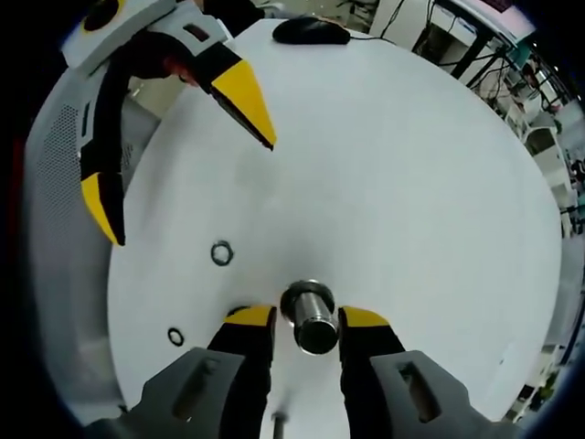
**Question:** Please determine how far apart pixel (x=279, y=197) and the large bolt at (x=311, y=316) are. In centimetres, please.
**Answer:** 9.5

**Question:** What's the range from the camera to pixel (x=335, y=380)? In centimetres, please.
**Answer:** 12.5

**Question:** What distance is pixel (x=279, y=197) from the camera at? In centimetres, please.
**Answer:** 14.7

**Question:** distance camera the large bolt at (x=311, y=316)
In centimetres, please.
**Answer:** 7.7

